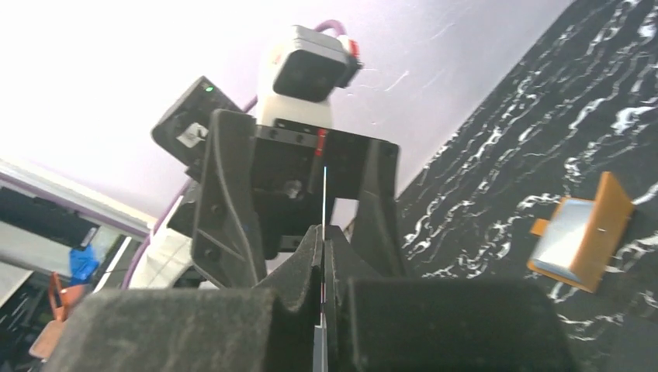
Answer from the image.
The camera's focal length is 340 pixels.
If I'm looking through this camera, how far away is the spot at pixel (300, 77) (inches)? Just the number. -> 8.8
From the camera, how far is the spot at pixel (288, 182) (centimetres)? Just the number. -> 23.9
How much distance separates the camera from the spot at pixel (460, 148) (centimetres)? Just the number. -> 63.7
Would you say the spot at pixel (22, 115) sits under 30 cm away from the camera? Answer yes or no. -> No
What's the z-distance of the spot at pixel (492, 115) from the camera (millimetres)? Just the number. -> 611
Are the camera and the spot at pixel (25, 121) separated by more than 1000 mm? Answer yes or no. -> No
